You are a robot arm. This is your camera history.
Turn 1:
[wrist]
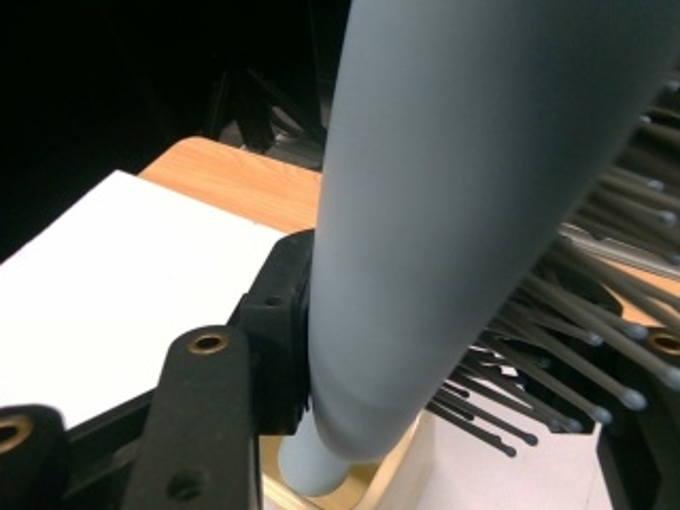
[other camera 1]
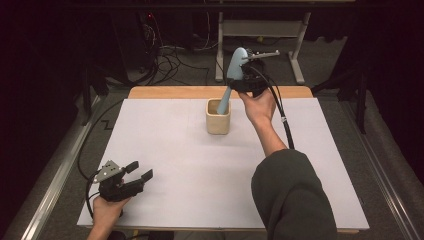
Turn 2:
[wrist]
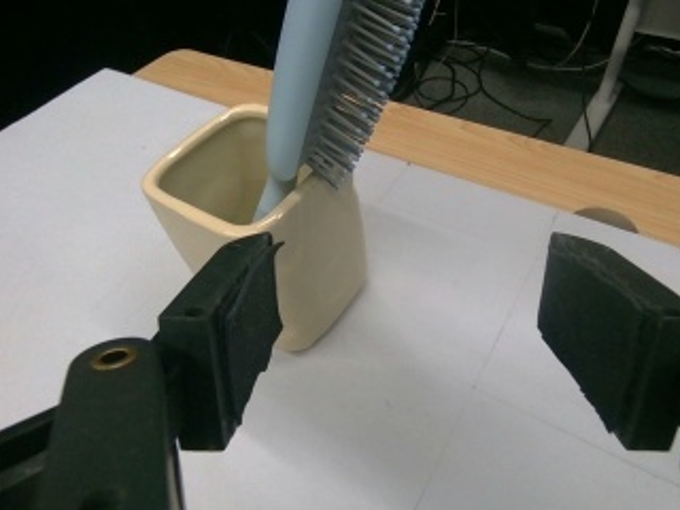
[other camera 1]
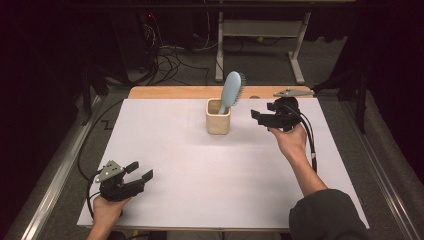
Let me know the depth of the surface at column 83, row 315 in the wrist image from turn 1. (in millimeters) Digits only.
397
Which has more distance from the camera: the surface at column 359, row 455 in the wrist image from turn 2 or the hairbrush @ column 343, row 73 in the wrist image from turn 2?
surface at column 359, row 455 in the wrist image from turn 2
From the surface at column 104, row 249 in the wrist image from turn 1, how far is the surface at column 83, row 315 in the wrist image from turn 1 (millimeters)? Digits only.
73
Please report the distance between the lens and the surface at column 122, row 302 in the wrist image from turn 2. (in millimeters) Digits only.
318
